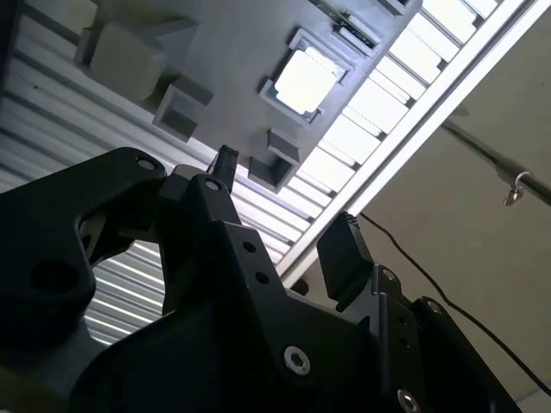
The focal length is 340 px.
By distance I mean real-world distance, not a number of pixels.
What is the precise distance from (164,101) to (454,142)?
1.187m

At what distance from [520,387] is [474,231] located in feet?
4.754

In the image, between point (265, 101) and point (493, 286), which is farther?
point (493, 286)

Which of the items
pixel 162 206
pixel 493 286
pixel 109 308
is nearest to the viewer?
pixel 162 206

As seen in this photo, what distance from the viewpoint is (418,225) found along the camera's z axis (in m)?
1.391

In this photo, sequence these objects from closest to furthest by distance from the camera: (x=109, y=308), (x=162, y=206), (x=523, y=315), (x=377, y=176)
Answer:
(x=162, y=206) < (x=377, y=176) < (x=109, y=308) < (x=523, y=315)

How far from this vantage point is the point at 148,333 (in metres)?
0.064

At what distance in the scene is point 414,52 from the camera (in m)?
0.296

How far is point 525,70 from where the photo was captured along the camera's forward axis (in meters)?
1.084

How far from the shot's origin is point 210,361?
0.214ft

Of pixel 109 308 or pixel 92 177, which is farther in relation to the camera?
pixel 109 308

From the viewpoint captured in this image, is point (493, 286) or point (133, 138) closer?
point (133, 138)

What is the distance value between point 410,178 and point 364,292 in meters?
1.267

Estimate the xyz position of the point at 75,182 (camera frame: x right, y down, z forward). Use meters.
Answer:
(-0.048, -0.006, 0.081)

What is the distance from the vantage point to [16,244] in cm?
6.0

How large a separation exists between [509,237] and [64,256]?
1714mm

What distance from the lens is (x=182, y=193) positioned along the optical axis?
4.13 inches

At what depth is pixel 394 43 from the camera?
0.958 feet

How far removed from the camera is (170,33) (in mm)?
200

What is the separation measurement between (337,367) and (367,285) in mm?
45

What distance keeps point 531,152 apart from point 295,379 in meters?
1.518

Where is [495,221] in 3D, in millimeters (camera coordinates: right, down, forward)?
(903, 64, 1382)

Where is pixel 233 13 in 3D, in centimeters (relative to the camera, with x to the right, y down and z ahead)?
(-3.3, -15.6, 27.3)
